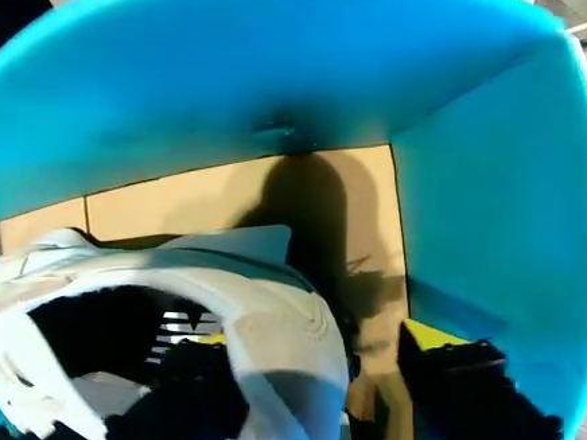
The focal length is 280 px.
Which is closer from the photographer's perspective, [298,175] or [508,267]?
[508,267]

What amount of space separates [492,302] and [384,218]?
90 mm

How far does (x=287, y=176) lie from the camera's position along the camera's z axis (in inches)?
6.56

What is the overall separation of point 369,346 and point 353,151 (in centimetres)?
12.7

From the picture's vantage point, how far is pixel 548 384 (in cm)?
5.4

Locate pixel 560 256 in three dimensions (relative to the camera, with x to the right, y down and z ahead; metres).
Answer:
(0.077, 0.011, 0.055)

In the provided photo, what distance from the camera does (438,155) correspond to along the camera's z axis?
11.8 centimetres

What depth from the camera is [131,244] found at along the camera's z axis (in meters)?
0.162

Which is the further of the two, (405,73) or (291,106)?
(291,106)

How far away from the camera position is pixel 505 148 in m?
0.074

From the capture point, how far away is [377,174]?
17.0 cm

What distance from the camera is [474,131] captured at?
0.290 feet

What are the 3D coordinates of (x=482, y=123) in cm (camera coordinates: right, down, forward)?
(6.8, -3.6, 8.2)

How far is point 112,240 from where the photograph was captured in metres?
0.161

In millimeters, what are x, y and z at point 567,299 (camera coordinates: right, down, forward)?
(79, 24, 51)

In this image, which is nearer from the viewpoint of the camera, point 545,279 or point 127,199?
point 545,279

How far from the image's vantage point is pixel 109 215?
0.527 feet

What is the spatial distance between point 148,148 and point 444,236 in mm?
143

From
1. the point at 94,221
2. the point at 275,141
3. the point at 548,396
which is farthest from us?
the point at 94,221

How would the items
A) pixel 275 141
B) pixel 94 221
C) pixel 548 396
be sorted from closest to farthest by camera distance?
1. pixel 548 396
2. pixel 275 141
3. pixel 94 221

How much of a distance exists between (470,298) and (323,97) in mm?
105

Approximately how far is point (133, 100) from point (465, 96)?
11.5cm
